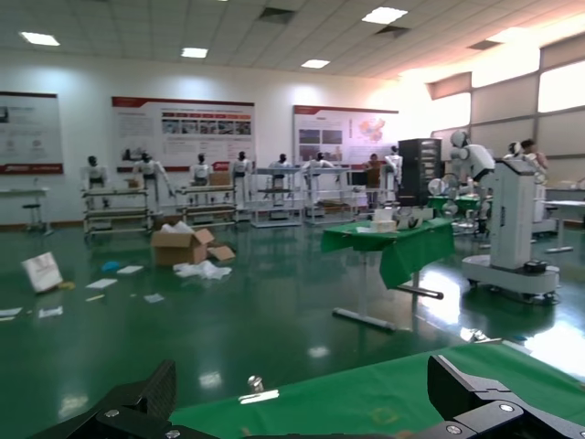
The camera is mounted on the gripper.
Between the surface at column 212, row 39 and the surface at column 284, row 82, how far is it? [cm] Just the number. 232.3
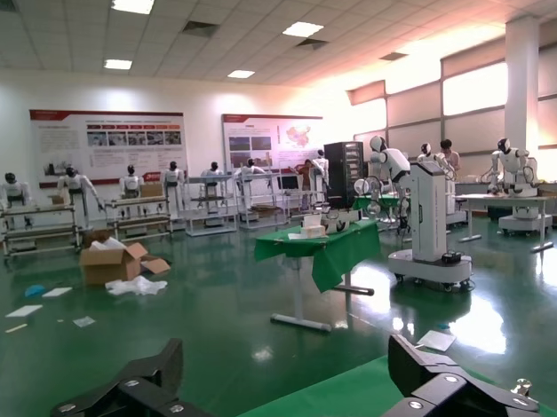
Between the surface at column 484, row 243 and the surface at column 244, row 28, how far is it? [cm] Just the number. 516.3
